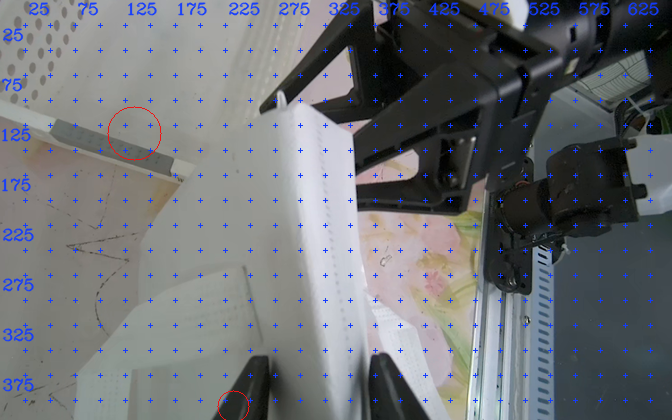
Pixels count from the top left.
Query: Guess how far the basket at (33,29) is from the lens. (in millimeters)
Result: About 228 millimetres.
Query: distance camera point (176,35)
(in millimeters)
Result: About 329 millimetres.
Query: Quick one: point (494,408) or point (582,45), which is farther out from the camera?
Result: Point (494,408).
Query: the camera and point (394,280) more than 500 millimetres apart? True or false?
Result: False.
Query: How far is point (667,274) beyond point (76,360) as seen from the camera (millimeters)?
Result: About 319 millimetres.
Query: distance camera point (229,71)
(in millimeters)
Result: About 343 millimetres.
